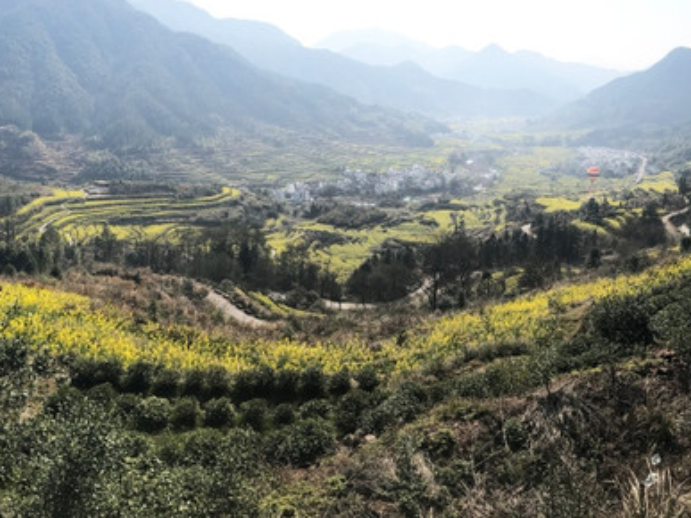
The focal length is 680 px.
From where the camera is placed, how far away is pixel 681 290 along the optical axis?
20.2 metres

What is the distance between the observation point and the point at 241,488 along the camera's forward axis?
34.2ft

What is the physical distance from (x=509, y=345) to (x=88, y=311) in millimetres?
21931

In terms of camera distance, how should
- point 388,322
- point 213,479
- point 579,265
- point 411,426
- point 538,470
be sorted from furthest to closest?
point 579,265 > point 388,322 > point 411,426 > point 538,470 > point 213,479

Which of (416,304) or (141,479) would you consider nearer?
(141,479)

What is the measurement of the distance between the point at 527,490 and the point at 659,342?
17.7 ft

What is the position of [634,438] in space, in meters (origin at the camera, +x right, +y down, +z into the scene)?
(5.20, 3.26, 13.24)

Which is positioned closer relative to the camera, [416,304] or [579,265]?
[416,304]

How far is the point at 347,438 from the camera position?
63.3ft

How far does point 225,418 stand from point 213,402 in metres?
0.75

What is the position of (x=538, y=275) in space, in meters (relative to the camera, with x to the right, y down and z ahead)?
(14.50, 1.24, 54.56)

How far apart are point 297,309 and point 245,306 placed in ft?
22.1

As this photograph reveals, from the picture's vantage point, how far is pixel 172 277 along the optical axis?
193 feet

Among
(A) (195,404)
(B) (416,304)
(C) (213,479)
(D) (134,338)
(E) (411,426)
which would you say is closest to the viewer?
(C) (213,479)

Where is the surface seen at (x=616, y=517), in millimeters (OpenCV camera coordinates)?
(2932, 2831, 7979)

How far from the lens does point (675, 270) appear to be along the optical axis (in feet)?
105

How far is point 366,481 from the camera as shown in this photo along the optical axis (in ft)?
48.3

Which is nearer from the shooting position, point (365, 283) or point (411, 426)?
point (411, 426)

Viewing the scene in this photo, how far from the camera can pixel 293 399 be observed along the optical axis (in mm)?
24541

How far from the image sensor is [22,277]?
46.6 m

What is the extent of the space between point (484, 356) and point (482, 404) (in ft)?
25.1

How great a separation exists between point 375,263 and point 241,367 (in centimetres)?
5274

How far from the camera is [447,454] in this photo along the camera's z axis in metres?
15.7
